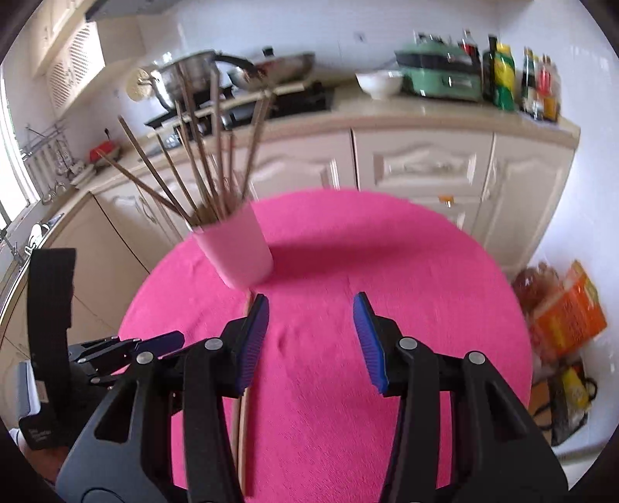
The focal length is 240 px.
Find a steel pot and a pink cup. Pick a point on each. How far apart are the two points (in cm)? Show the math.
Steel pot: at (289, 69), depth ≈ 61.8 cm
Pink cup: at (235, 247), depth ≈ 26.3 cm
Difference across the image ≈ 54.9 cm
Depth difference = 61.8 − 26.3 = 35.5 cm
Straight-line distance = √(difference across the image² + depth difference²) = √(54.9² + 35.5²) = 65.4 cm
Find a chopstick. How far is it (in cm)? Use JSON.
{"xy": [181, 212], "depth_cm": 24.5}
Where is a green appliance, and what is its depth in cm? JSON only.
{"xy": [437, 69], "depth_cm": 48.0}
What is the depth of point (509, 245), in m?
0.72
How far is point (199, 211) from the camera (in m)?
0.26
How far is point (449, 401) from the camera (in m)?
0.15
